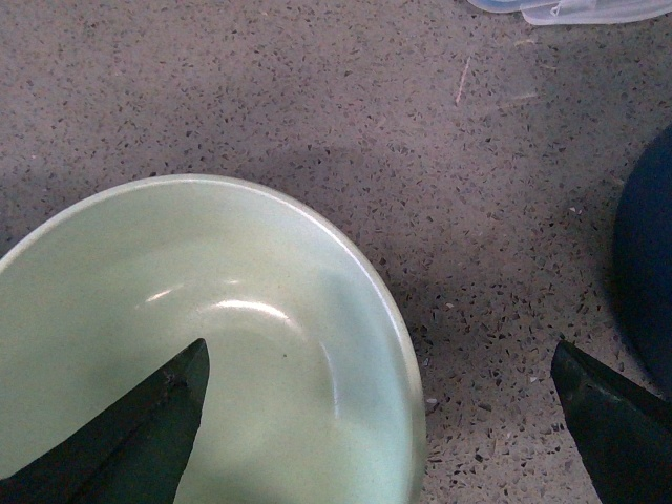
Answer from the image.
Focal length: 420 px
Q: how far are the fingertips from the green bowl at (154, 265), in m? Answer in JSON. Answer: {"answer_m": 0.084}
